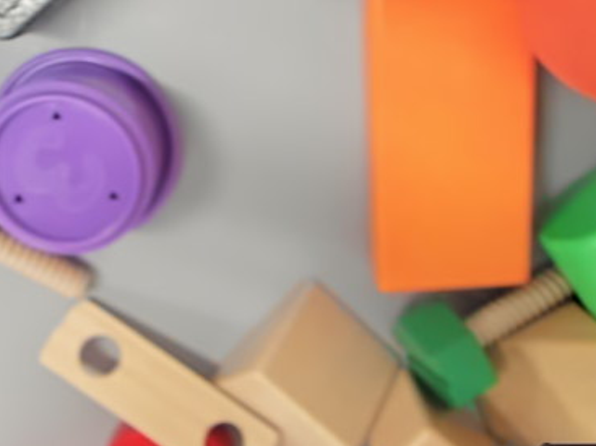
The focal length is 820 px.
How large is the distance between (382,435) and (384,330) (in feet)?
0.121

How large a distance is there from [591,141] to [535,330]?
6.2cm

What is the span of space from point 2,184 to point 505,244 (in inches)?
5.82

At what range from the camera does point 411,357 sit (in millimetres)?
274

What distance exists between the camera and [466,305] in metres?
0.279

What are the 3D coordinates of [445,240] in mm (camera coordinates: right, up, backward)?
(44, -5, -252)

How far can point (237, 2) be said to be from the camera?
0.248 metres

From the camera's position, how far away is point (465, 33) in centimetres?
23.5

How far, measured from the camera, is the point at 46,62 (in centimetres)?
24.4

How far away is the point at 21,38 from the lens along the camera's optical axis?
0.801ft

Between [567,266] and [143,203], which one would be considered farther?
[567,266]

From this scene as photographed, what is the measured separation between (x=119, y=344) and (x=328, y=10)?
0.125m

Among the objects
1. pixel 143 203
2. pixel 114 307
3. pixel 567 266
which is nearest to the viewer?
pixel 143 203

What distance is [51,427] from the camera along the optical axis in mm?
283

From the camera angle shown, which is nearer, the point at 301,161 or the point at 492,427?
the point at 301,161

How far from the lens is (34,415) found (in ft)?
0.922

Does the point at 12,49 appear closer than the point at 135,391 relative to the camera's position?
Yes

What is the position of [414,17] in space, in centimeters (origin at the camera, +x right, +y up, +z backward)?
(3.2, 5.7, -23.3)

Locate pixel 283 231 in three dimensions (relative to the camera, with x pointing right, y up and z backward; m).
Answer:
(-0.005, -0.003, -0.270)

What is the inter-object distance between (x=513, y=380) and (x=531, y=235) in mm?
48

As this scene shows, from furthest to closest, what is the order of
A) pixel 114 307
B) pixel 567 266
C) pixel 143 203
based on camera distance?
pixel 114 307 → pixel 567 266 → pixel 143 203

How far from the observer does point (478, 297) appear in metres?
0.279
